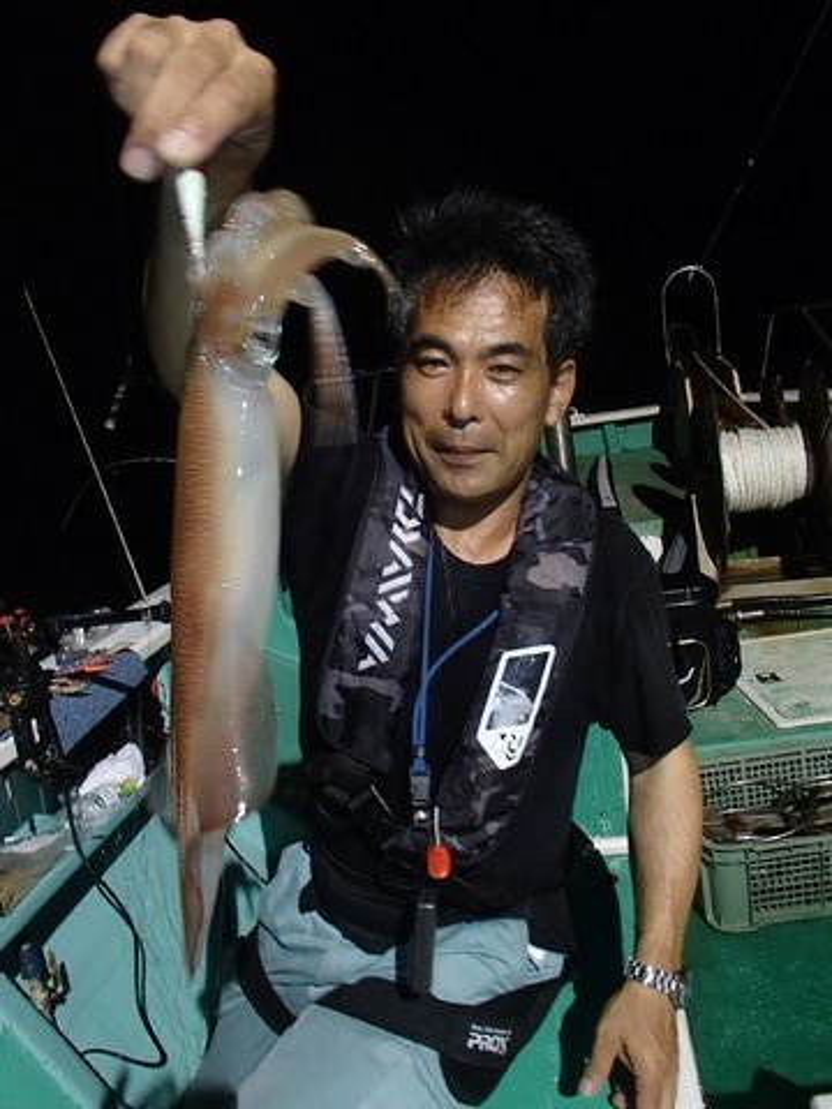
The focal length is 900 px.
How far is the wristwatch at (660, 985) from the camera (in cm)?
96.5
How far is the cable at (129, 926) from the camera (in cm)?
101.9
